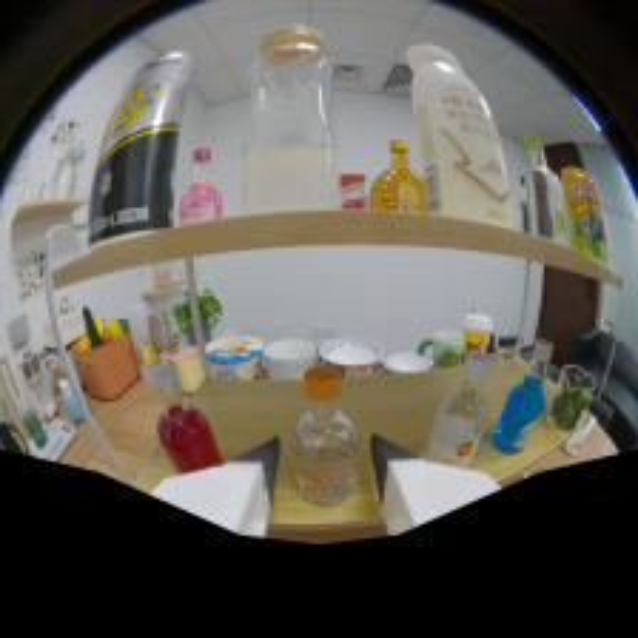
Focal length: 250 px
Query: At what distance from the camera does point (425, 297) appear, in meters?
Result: 1.995 meters
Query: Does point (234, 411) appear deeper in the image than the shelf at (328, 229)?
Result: yes
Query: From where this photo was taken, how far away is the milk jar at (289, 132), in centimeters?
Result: 7.7 centimeters
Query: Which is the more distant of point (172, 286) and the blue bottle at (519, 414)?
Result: point (172, 286)
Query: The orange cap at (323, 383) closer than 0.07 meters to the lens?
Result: no
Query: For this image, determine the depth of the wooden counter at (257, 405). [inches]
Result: 9.9 inches
